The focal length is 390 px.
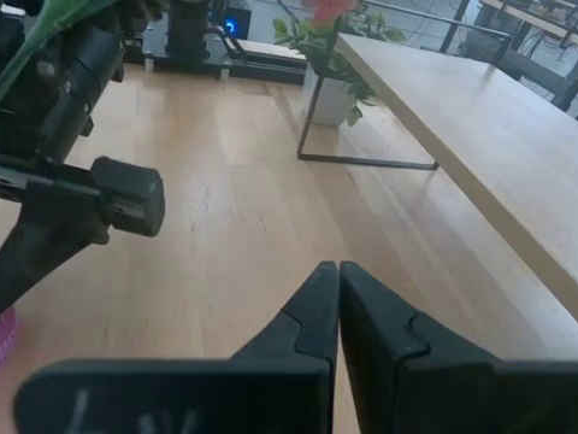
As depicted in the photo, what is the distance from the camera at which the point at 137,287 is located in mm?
278

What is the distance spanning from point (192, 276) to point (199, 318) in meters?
0.038

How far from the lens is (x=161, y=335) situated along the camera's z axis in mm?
254

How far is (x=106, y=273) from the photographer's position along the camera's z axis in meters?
0.281

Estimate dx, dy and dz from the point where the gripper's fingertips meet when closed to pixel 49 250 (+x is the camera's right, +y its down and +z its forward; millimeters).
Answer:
(-136, -1, 94)

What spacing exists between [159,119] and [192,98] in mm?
77

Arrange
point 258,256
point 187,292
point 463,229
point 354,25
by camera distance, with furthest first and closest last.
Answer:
1. point 354,25
2. point 463,229
3. point 258,256
4. point 187,292

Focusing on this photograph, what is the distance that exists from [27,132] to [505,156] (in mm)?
268

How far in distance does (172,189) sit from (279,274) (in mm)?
133

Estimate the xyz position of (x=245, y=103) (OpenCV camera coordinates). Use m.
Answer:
(-0.061, -0.158, 0.544)

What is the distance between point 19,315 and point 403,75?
322mm

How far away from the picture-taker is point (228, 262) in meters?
0.315

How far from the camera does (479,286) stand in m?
0.363

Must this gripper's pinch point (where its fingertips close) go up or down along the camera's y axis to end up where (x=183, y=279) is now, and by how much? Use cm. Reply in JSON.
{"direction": "down", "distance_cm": 2.8}

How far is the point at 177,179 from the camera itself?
381mm

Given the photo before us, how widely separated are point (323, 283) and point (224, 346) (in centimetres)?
19.1

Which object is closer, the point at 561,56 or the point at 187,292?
the point at 187,292

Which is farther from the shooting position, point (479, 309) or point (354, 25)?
point (354, 25)

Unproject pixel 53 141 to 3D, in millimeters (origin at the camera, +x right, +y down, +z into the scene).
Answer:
(-124, -40, 210)

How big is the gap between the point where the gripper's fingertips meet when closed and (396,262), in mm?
268

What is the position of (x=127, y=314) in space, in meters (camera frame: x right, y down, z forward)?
(-0.106, 0.064, 0.260)

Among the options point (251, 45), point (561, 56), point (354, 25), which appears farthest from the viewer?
point (561, 56)

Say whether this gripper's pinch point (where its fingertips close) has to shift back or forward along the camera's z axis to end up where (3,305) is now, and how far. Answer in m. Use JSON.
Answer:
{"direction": "forward", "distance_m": 0.080}

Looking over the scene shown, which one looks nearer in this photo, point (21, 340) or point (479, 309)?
point (21, 340)

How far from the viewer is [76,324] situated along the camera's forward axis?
24.7 centimetres

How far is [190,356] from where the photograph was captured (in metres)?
0.248

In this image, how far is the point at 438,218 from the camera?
17.17 inches
